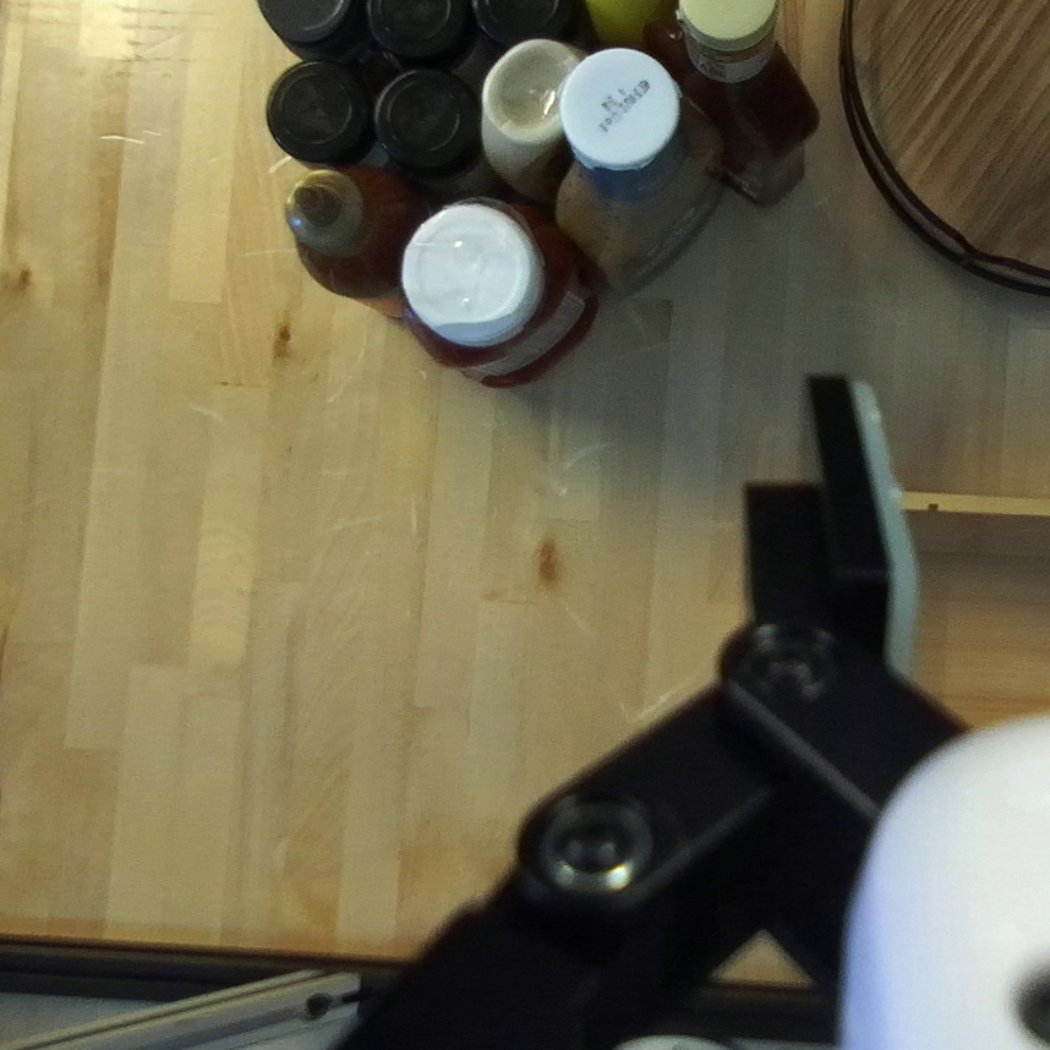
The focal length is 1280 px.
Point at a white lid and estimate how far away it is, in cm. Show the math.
Pixel: (470, 262)
Opposite edges: (420, 227), (527, 322)
Apparent size = √((527 − 420)² + (322 − 227)²) = 143 px
True size ≈ 5.5 cm
Distance from the camera = focal length × true size ÷ apparent size = 1280 × 5.5 ÷ 143 = 49.2 cm
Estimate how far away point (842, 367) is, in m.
0.64
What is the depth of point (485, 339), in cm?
49.9
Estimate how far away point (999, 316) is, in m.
0.64
